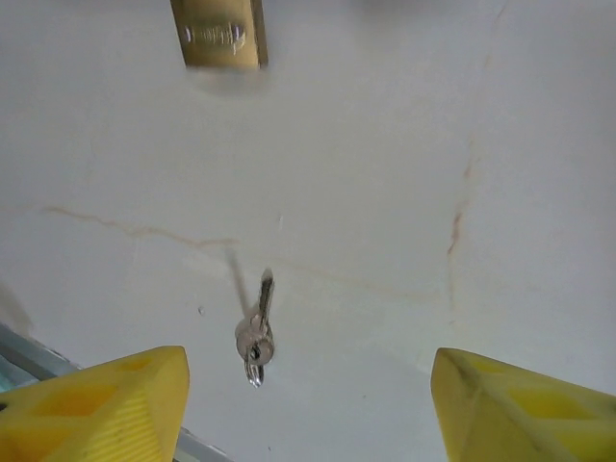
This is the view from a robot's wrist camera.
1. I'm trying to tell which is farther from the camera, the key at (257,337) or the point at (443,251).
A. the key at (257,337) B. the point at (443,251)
A. the key at (257,337)
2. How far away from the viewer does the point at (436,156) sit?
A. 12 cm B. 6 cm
A. 12 cm
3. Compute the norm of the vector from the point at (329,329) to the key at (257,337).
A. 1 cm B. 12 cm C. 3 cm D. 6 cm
C. 3 cm
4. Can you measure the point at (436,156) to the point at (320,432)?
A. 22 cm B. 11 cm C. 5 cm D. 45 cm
B. 11 cm
